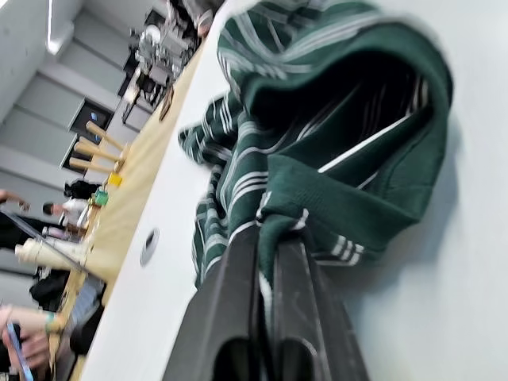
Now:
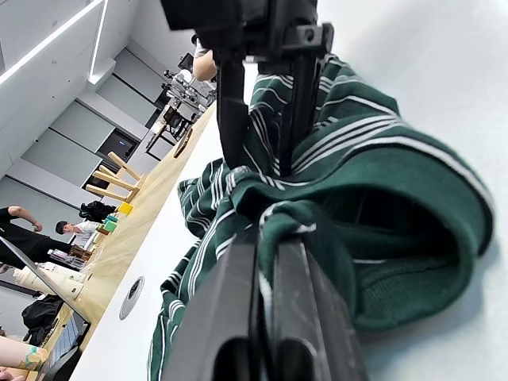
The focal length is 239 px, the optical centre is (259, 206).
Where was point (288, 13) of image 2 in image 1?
out of view
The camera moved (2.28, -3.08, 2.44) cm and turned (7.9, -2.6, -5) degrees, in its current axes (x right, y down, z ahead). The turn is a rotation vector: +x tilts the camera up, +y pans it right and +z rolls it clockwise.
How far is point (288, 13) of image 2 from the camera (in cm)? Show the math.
Match in image 1: out of view, so can't triangulate
Estimated depth: about 14.1 cm
